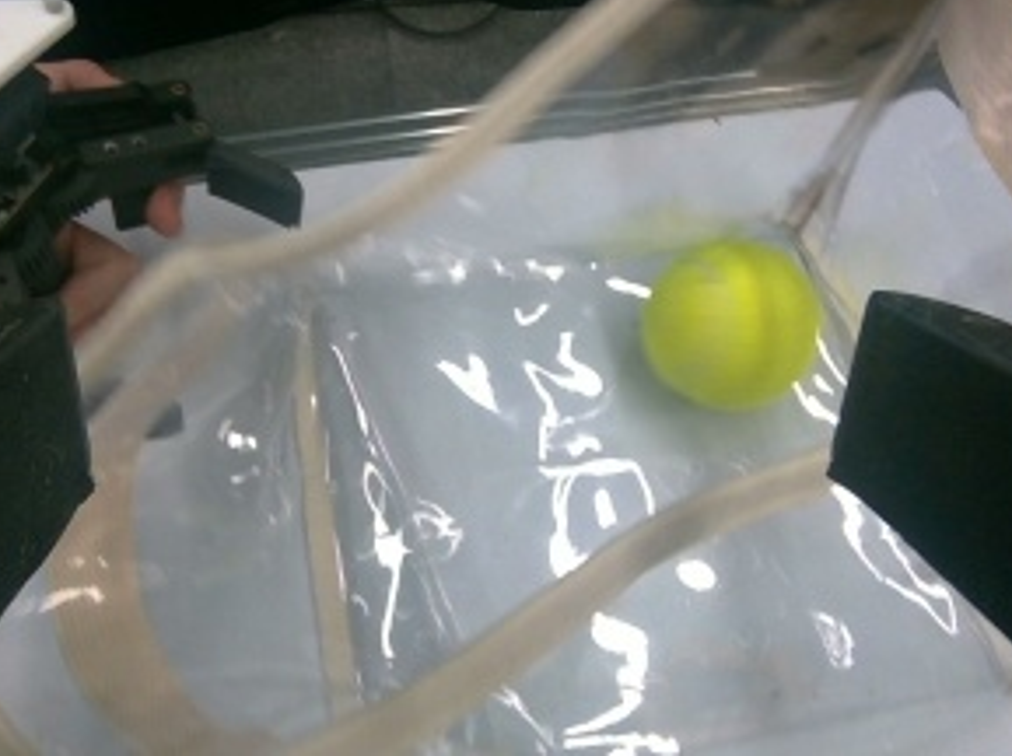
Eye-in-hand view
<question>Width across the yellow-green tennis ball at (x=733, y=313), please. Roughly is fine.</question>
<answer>7 centimetres</answer>
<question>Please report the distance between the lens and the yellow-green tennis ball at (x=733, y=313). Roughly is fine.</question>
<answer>28 centimetres</answer>
